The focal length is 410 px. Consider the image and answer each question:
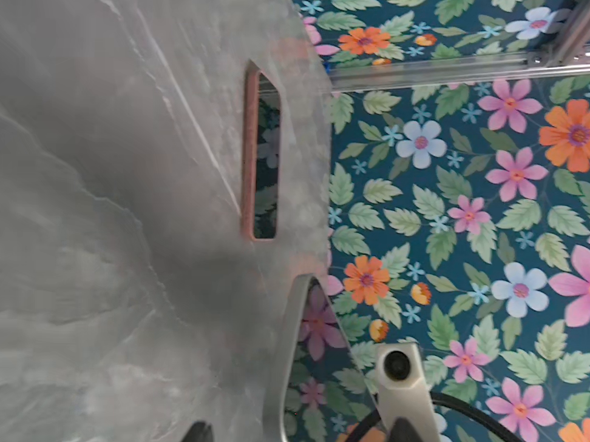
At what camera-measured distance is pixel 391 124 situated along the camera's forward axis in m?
0.770

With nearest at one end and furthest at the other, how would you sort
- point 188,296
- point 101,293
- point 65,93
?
point 65,93
point 101,293
point 188,296

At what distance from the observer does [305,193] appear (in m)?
0.567

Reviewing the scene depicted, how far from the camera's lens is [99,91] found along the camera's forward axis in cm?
19.6

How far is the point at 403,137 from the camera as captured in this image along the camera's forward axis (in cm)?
76.2

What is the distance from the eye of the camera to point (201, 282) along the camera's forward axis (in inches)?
11.69

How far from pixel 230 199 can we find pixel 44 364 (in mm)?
191

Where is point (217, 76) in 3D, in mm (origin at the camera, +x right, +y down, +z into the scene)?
(-60, -106, 317)

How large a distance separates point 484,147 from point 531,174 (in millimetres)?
90

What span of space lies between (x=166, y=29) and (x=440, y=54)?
23.25 inches

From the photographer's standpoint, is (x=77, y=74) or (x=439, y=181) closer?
(x=77, y=74)

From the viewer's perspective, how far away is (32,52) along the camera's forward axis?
0.162m

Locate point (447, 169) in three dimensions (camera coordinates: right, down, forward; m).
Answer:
(0.279, -0.089, 0.734)

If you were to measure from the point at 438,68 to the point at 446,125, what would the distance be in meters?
0.096

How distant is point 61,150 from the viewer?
0.583 ft

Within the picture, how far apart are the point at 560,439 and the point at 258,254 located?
0.614 metres

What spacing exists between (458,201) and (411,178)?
0.305 ft

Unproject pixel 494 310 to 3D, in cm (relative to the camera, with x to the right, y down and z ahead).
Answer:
(34.7, 14.6, 69.9)

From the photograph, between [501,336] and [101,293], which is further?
[501,336]

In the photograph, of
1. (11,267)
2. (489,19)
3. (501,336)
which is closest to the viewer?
(11,267)

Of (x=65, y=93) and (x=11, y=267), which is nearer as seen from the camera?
(x=11, y=267)

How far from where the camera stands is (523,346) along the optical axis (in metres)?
0.683

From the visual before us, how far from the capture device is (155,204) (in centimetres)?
24.3
